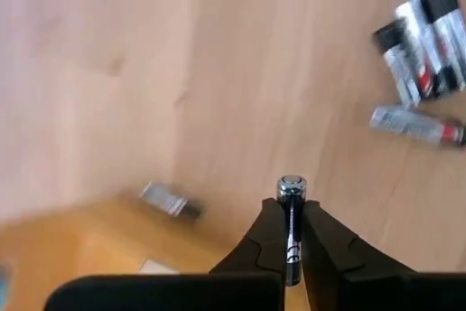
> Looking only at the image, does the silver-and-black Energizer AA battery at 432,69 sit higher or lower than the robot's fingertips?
In the image, the silver-and-black Energizer AA battery at 432,69 appears higher than the robot's fingertips.
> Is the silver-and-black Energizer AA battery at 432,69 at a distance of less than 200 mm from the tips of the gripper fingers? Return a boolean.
true
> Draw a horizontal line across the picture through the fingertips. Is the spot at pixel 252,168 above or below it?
In the picture, the spot at pixel 252,168 is above the fingertips.
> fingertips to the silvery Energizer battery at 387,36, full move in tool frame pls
Move 0.05 m to the right, 0.07 m up and 0.06 m forward.
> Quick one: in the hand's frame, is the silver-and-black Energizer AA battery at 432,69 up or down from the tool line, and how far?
Move the gripper 0.05 m up.
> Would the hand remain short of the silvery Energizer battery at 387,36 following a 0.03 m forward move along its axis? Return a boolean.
true
